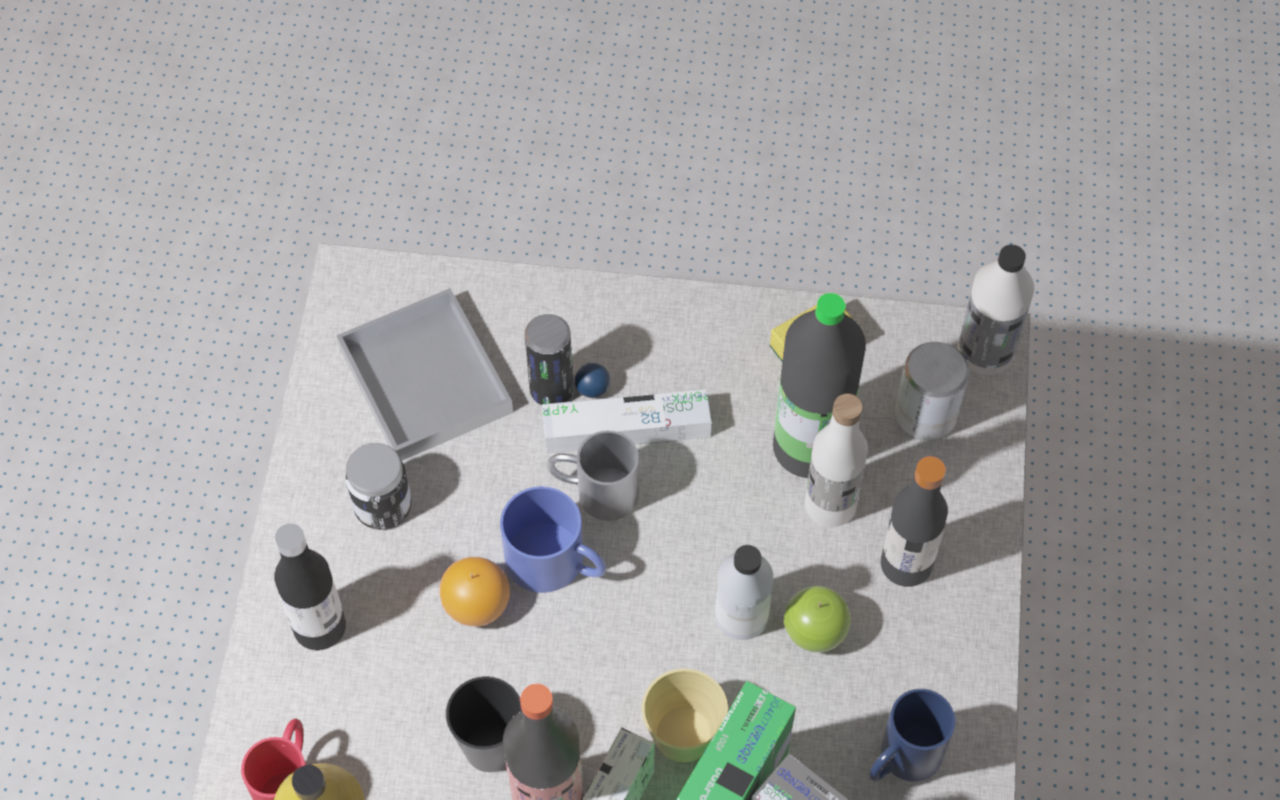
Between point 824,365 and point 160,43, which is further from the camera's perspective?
point 160,43

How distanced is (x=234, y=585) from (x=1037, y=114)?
1663mm

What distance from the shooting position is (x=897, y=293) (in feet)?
11.895

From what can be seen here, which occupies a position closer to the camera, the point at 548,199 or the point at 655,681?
the point at 655,681

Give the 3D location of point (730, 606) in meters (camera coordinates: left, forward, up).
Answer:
(-0.098, 2.272, -0.224)

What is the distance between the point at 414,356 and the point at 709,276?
1202 millimetres

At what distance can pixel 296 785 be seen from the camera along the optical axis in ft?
6.346

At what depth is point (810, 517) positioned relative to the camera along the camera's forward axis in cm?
241.5

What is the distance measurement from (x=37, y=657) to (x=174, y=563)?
25.6cm

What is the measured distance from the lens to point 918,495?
221.3 cm

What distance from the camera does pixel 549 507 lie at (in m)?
2.373

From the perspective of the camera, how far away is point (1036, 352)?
11.703 feet

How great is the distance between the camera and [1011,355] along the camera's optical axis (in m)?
2.488

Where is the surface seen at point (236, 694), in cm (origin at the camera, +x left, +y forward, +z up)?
(44.5, 230.9, -32.5)

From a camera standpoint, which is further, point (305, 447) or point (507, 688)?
point (305, 447)

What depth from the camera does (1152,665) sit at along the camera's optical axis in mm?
3286

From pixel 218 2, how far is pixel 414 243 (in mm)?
674
